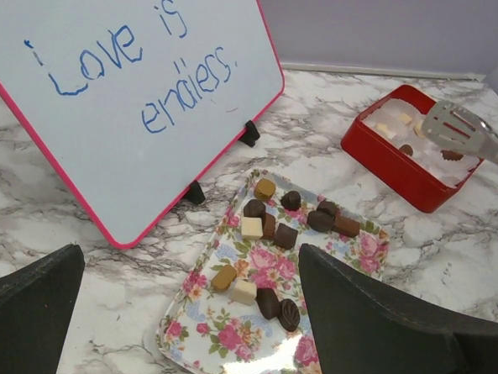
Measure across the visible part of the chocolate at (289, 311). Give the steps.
Real span ≈ 3.3 cm
Endpoints: (287, 330), (291, 300)
Apparent span = √((291 − 287)² + (330 − 300)²) = 30 px
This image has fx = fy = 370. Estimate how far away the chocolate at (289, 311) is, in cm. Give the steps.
Depth = focal length × real span / apparent span = 370 × 3.3 / 30 = 40.7 cm
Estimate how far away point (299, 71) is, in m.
0.721
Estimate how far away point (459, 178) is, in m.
0.594
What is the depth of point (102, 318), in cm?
38.9
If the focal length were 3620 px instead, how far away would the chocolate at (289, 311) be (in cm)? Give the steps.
Depth = focal length × real span / apparent span = 3620 × 3.3 / 30 = 398.2 cm
